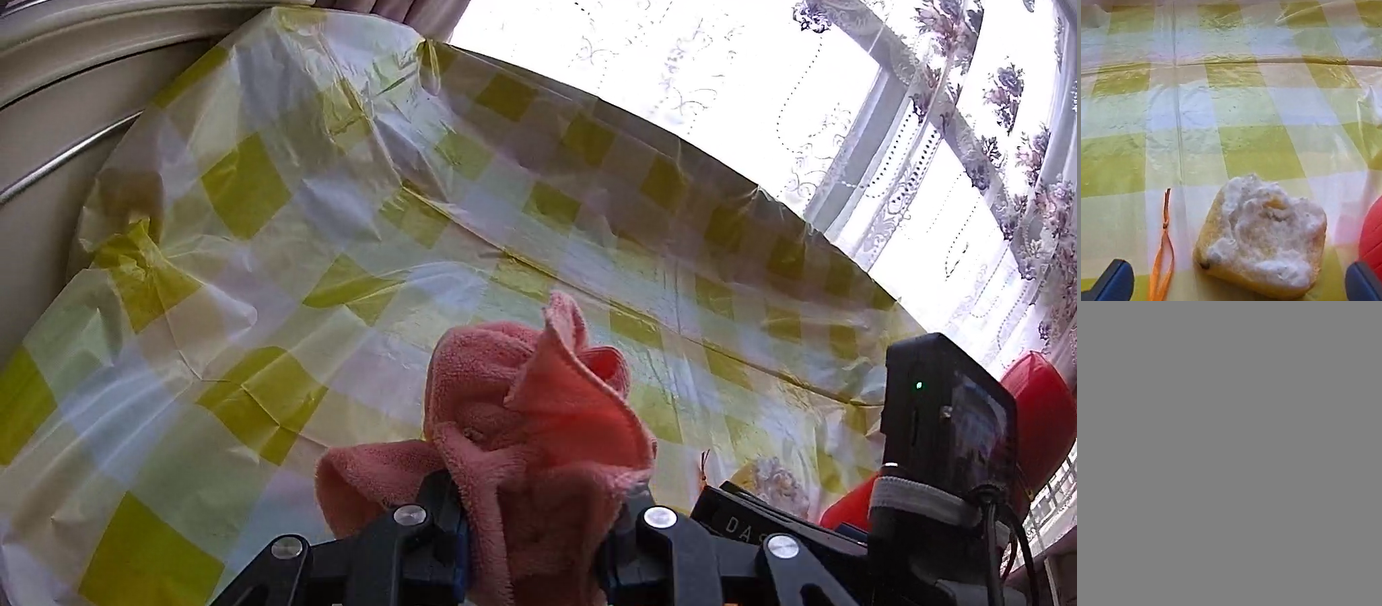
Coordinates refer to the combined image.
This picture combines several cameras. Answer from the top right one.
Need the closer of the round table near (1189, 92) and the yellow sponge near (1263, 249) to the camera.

yellow sponge

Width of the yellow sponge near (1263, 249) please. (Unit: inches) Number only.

2.5

